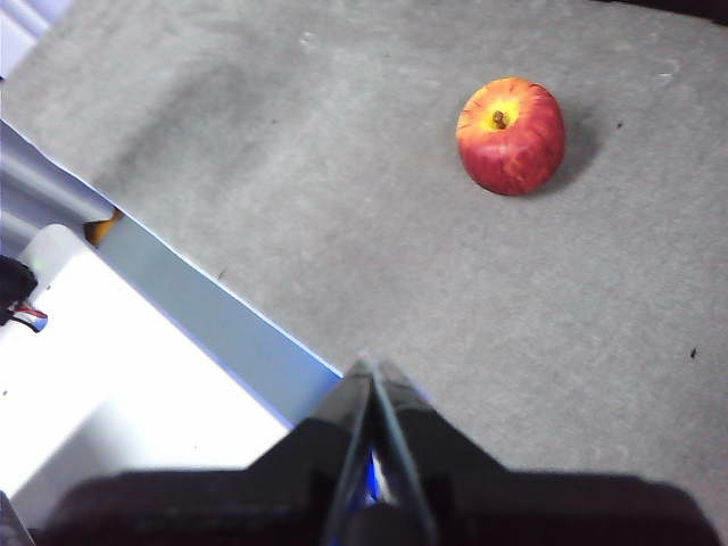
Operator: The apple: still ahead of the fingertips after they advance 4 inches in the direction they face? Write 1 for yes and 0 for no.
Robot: 1
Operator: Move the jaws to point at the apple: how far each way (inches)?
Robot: right by 3.4 / up by 1.4
